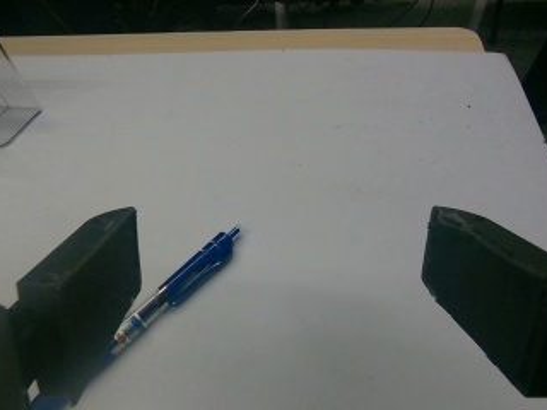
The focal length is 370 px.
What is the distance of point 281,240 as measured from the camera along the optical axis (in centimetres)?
22.3

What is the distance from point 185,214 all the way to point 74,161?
120 mm

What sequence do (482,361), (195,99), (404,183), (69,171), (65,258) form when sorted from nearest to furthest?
(65,258) < (482,361) < (404,183) < (69,171) < (195,99)

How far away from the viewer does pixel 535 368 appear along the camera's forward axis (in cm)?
7.1

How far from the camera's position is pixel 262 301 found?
7.78 inches

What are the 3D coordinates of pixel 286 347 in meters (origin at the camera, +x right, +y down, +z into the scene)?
(0.006, 0.069, 0.181)

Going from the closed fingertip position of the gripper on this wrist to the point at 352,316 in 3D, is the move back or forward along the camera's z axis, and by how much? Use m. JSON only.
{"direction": "forward", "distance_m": 0.076}

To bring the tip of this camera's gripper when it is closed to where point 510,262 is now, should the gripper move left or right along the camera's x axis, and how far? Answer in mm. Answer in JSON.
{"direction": "right", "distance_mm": 44}

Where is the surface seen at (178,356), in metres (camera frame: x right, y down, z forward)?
(-0.047, 0.075, 0.181)

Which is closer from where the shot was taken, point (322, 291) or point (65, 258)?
point (65, 258)

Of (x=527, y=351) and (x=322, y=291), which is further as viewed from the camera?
(x=322, y=291)

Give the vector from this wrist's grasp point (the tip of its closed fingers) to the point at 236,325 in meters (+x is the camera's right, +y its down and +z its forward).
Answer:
(-0.020, 0.055, 0.077)

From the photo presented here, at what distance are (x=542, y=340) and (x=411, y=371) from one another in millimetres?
115

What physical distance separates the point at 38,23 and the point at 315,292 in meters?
1.59

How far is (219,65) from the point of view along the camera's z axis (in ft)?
1.20

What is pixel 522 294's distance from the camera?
2.79 inches

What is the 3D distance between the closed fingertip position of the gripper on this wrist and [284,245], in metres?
0.11

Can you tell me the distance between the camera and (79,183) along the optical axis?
270 mm

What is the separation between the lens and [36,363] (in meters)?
0.06

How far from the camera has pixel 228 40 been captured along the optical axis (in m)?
0.45

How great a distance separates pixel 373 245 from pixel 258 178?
0.09 metres

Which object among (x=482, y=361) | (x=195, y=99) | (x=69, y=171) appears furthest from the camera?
(x=195, y=99)

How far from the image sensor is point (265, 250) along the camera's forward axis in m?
0.22

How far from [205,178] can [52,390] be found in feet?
0.68

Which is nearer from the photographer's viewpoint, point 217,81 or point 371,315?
point 371,315

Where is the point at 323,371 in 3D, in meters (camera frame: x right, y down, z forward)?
(0.023, 0.077, 0.172)

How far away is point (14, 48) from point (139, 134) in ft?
1.18
